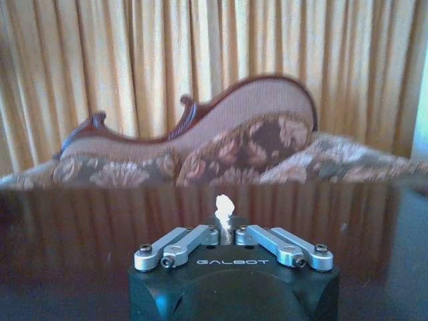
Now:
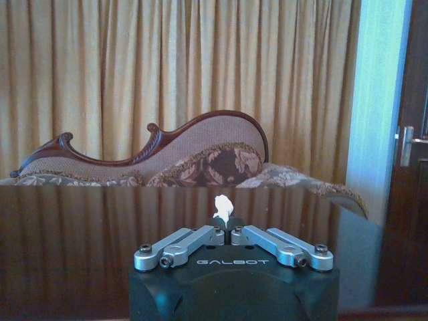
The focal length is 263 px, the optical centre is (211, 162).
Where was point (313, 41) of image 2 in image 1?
out of view
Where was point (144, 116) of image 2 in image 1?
[177, 88]
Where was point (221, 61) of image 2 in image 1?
[258, 16]
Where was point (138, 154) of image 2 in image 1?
[173, 130]
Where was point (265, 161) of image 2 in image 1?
[314, 130]
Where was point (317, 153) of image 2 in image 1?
[375, 116]
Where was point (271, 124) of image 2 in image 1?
[319, 85]
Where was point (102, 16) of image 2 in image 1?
out of view
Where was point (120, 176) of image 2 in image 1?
[156, 154]
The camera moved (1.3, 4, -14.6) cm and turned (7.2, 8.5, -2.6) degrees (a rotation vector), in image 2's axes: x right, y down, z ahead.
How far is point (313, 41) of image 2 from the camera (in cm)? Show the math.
Match in image 1: out of view, so can't triangulate
Estimated depth ~ 233.4 cm
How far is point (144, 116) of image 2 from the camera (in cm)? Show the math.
Match in image 1: (177, 88)
Lens distortion: small
With the camera's turn undone = (177, 88) rotated by (-7.2, -8.5, 2.6) degrees = (140, 119)
Parallax in x = 140 - 144 = -4 px, too small to triangulate
Estimated depth ~ 226.8 cm
